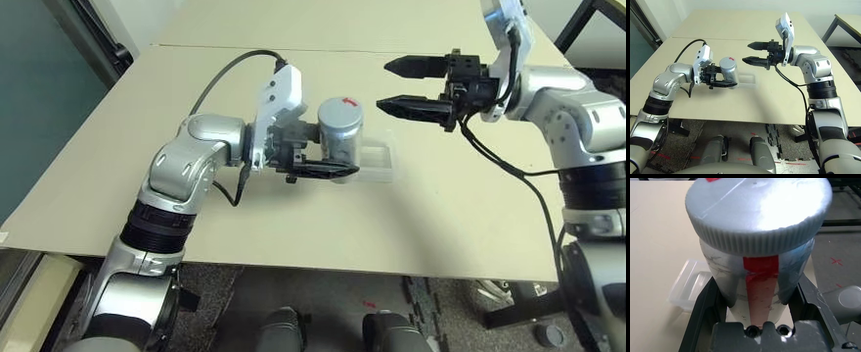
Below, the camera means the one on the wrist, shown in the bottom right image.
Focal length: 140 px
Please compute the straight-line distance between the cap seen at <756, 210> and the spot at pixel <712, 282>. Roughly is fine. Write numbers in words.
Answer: sixty-two millimetres
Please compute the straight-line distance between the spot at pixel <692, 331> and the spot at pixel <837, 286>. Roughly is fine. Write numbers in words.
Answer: one thousand ninety millimetres
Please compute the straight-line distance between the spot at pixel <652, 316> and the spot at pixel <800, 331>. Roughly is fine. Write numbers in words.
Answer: two hundred eighty-eight millimetres
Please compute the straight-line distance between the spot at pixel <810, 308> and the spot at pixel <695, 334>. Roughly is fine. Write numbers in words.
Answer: sixty-two millimetres
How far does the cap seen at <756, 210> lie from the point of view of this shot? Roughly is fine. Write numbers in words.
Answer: forty-seven millimetres
